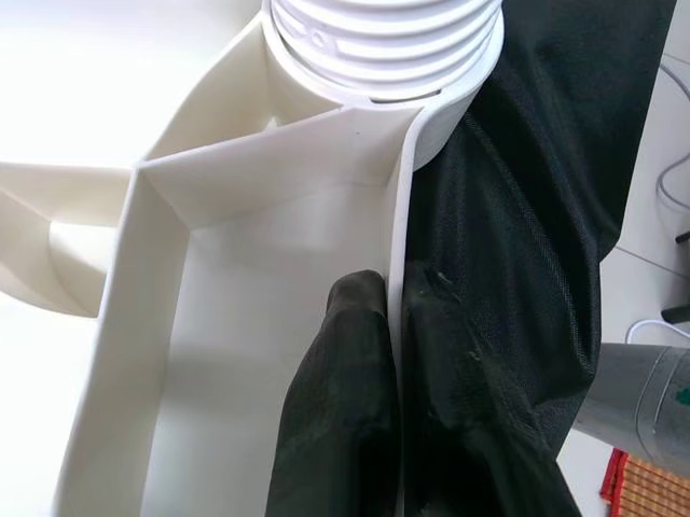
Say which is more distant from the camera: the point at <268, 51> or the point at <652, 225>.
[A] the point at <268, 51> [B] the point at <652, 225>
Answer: B
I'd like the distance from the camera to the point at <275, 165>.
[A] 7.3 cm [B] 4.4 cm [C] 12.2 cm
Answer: C
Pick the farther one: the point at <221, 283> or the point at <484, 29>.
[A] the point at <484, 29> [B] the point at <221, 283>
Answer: B
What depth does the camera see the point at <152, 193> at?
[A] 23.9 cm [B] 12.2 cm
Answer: B
